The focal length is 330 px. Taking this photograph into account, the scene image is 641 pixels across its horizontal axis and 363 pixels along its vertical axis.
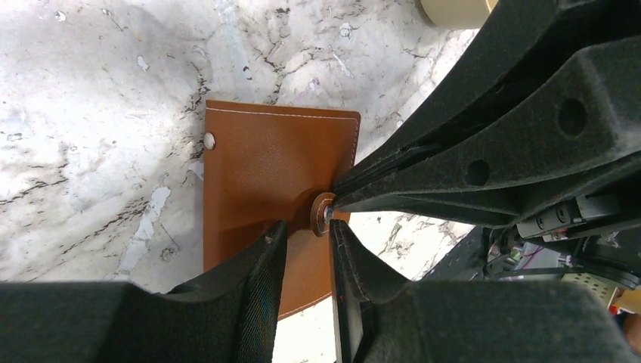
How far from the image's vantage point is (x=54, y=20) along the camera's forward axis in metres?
0.096

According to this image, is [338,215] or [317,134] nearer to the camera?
[317,134]

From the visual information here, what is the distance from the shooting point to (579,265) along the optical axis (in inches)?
13.68

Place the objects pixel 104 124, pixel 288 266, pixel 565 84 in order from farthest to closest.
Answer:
pixel 288 266 > pixel 104 124 > pixel 565 84

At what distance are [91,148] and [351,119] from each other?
10.8 cm

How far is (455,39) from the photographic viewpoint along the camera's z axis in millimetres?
234

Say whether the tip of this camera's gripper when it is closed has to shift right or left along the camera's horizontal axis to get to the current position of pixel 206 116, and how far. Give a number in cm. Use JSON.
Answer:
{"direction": "left", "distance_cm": 3.7}

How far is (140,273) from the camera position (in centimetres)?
13.1

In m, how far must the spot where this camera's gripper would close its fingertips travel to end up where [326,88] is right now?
0.072

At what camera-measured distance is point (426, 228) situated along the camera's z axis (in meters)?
0.278

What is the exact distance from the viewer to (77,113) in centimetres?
10.5

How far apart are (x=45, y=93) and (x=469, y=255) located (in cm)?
37.1

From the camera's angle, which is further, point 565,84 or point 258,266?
point 258,266

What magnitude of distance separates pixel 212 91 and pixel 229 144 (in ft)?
0.080

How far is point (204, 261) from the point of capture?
0.139m

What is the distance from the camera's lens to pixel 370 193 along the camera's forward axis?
139 mm

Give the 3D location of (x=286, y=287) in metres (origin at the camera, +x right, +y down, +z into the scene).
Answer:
(-0.019, 0.051, 0.165)

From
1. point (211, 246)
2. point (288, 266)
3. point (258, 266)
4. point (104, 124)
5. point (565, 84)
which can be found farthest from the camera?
point (288, 266)

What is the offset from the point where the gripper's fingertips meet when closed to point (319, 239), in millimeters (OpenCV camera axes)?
(5, 9, 19)

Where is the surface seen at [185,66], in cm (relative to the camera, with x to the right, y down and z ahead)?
(-5.2, -4.5, 12.2)

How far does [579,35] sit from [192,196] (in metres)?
0.136

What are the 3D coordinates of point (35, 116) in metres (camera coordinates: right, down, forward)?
(-0.087, -0.021, 0.098)

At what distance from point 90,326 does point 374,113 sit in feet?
0.603

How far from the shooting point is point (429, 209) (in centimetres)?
15.3

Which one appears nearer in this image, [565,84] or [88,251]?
[565,84]

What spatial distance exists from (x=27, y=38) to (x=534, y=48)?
137 millimetres

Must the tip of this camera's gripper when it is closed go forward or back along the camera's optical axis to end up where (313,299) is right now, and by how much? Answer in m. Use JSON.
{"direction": "forward", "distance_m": 0.031}
